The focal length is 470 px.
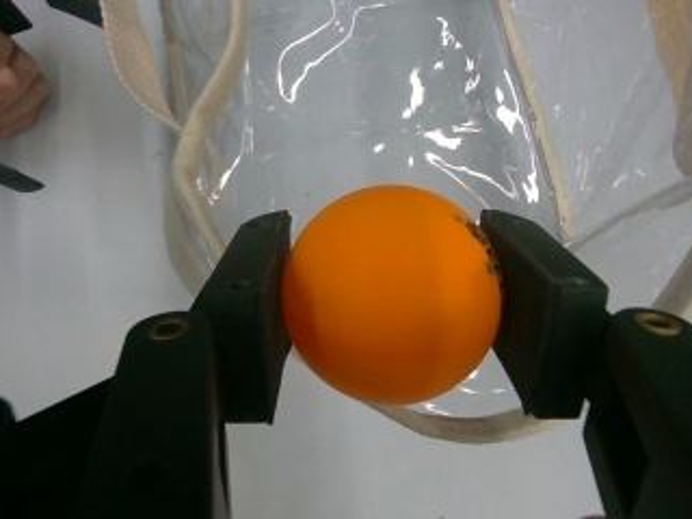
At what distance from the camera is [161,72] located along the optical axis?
0.342m

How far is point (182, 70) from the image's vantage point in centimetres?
33.5

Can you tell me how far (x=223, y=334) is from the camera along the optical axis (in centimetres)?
7.8

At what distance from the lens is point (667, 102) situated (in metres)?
0.324

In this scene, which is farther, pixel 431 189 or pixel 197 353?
pixel 431 189

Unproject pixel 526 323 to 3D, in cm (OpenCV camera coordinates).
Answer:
(3.2, 1.1, 8.4)

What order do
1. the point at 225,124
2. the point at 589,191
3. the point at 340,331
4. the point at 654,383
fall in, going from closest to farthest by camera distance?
1. the point at 654,383
2. the point at 340,331
3. the point at 589,191
4. the point at 225,124

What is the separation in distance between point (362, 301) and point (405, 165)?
25.7cm

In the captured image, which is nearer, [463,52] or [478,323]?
[478,323]

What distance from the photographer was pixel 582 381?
80mm

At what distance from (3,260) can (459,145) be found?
32.8cm

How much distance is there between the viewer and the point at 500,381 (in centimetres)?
30.4

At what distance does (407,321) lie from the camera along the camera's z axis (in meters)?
0.083

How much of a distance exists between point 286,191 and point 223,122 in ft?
0.234

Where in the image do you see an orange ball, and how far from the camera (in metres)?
(392, 293), 0.083 metres

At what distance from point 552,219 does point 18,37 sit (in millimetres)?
410

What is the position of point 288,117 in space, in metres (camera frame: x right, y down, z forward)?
(-0.041, -0.102, 0.337)

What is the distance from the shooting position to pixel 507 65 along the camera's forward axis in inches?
13.15
